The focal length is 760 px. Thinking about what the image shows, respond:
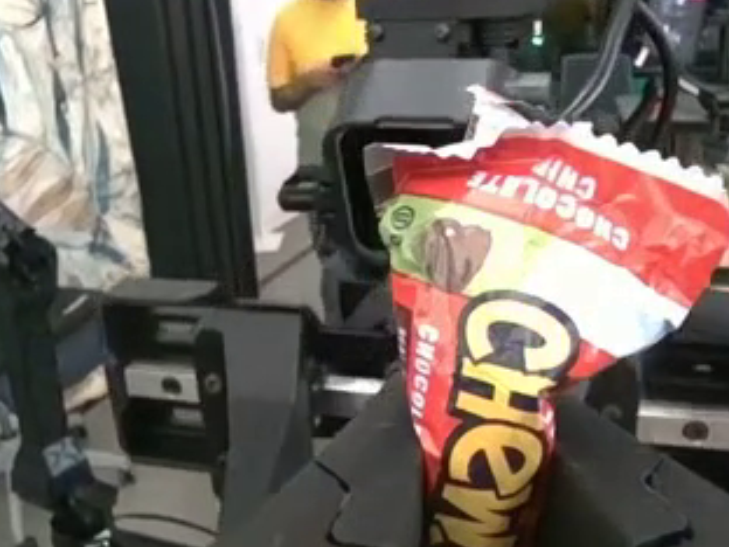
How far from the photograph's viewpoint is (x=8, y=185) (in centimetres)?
278.8

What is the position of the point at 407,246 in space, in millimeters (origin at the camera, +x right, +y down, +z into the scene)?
(5, -3, 81)

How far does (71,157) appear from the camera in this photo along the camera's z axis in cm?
304.0

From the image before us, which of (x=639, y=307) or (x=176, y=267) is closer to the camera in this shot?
(x=639, y=307)

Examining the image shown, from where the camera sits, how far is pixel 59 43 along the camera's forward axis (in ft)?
9.652

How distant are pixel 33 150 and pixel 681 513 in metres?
3.113

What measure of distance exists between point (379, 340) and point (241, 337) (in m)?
0.037

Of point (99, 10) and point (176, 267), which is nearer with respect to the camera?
point (99, 10)

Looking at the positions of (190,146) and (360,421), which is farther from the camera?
(190,146)

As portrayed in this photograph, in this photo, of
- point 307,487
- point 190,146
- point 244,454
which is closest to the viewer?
point 307,487

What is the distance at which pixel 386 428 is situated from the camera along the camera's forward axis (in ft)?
0.270

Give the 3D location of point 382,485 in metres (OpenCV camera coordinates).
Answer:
(0.002, 0.019, 0.069)

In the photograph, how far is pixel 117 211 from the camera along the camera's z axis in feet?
10.803

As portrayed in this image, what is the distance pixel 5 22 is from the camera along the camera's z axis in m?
2.720

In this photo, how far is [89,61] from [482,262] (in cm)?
330.9

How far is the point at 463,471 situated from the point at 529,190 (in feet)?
0.097

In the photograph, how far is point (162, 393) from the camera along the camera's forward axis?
8.54 inches

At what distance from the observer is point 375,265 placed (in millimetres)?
205

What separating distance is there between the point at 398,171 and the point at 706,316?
0.121 m

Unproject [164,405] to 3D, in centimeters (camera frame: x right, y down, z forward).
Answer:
(-5.6, 3.7, 21.9)

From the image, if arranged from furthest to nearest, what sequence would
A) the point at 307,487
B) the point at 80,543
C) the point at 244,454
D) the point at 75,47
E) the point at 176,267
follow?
1. the point at 176,267
2. the point at 75,47
3. the point at 80,543
4. the point at 244,454
5. the point at 307,487

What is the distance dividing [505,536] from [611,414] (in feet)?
0.312

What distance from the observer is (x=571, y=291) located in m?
0.075
